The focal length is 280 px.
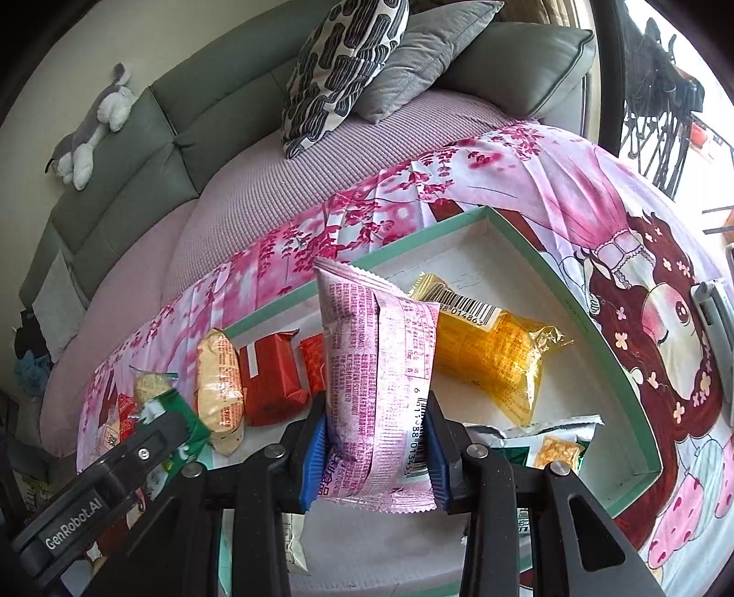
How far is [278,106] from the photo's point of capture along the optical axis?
621mm

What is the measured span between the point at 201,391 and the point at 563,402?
0.815ft

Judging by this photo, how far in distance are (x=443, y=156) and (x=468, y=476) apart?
352mm

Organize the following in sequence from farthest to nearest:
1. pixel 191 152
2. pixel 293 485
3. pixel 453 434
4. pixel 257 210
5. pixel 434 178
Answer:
pixel 191 152 → pixel 257 210 → pixel 434 178 → pixel 453 434 → pixel 293 485

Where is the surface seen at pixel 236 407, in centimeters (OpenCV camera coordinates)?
(-10.0, 6.2, 18.6)

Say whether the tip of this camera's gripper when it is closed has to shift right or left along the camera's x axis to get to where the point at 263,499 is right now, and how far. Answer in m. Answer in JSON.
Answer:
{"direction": "left", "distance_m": 0.028}

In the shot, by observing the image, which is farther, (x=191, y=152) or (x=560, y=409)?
(x=191, y=152)

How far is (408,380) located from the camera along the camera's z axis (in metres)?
0.096

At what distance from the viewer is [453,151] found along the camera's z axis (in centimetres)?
30.3

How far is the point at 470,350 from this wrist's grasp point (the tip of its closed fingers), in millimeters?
58

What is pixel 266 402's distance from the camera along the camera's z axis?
0.185 m

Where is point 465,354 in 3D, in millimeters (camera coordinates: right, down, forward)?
(50, 16, 145)

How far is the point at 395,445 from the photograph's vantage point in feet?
0.307

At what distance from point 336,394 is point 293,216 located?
32.6cm

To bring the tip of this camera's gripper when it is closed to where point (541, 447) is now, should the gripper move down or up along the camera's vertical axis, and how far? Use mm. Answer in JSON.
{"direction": "down", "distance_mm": 19}

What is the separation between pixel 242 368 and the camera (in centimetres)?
20.8

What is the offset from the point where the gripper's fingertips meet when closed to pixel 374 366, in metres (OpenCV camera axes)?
(0.000, -0.023, -0.037)

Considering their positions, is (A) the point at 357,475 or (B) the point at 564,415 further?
(B) the point at 564,415

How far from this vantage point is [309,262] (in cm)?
28.3

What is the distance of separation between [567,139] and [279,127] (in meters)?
0.760

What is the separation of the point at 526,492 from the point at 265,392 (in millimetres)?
176

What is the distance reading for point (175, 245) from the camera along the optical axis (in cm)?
58.8

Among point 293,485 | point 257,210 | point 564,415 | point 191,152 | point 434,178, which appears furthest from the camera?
point 191,152

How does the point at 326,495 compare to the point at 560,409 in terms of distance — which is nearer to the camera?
the point at 326,495

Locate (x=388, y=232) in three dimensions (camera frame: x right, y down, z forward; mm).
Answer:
(16, -89, 265)

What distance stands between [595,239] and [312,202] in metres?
0.343

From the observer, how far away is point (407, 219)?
10.52 inches
